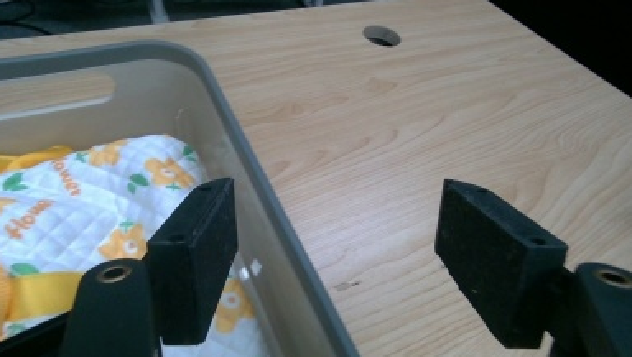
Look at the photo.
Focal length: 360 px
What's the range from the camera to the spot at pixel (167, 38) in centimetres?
Roughly 37.9 centimeters
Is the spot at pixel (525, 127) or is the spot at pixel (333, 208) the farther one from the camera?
The spot at pixel (525, 127)
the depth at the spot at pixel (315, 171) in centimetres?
Roughly 29.9 centimeters
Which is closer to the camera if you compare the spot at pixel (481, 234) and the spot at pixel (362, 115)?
The spot at pixel (481, 234)
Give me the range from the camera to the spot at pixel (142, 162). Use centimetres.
Roughly 21.4 centimeters
